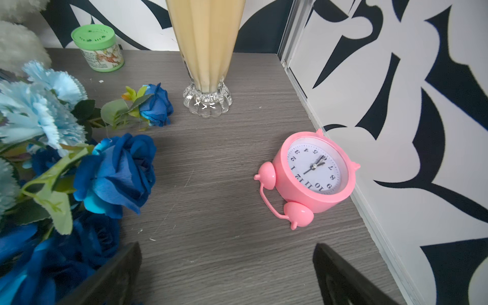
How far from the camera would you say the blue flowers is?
0.146 meters.
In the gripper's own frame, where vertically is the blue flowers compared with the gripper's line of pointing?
Up: 0.010 meters.
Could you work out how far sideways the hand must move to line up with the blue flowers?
Left: 0.103 meters.
